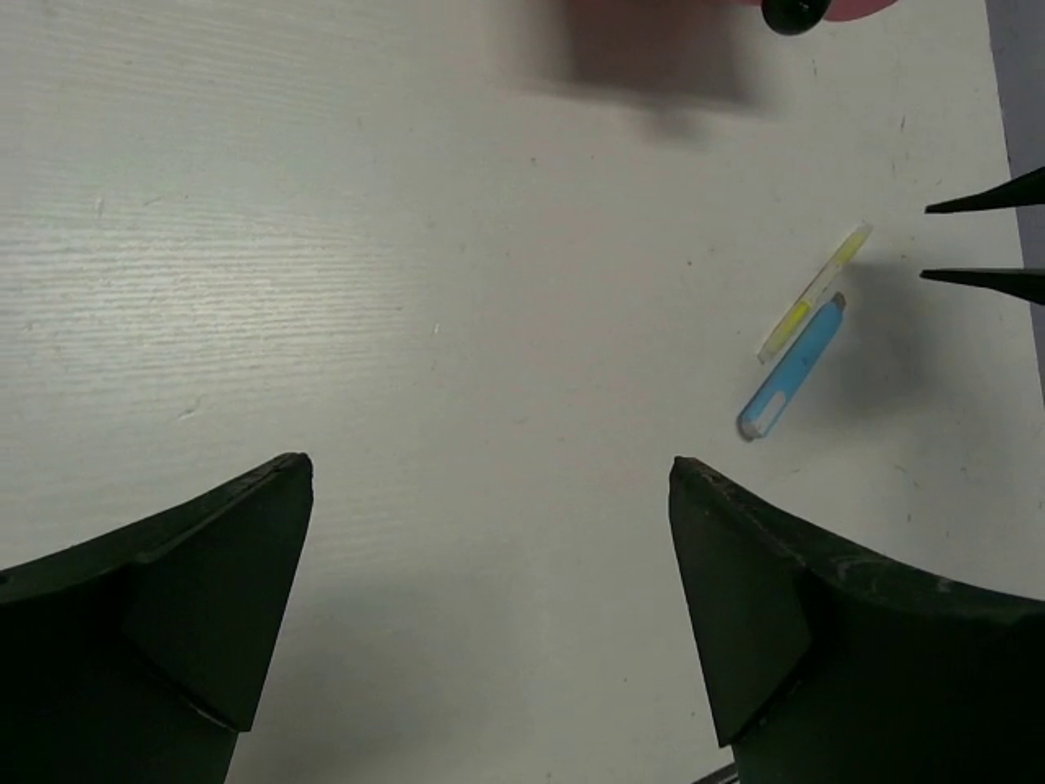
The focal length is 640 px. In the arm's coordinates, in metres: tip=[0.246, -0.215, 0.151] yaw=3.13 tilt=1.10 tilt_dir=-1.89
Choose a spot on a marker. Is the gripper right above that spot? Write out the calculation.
Marker: at (756, 420)
Going straight down, the gripper lands at: (327, 475)
Offset right in the picture ≈ 0.246 m
Offset up in the picture ≈ 0.035 m
Picture right, in the arm's axes = (cos(yaw), sin(yaw)) = (cos(3.13), sin(3.13)) = (-1.000, 0.012)
Picture up, in the arm's axes = (-sin(yaw), cos(yaw)) = (-0.012, -1.000)
Move = offset right × picture right + offset up × picture up = 0.246 × (-1.000, 0.012) + 0.035 × (-0.012, -1.000) = (-0.246, -0.032) m
Target = tip + move = (0.246, -0.215) + (-0.246, -0.032) = (0.000, -0.247) m
Length of the move = √((-0.246)² + (-0.032)²) = 0.248 m
Lined up (within 0.02 m)? 0.248 ≥ 0.02, so no
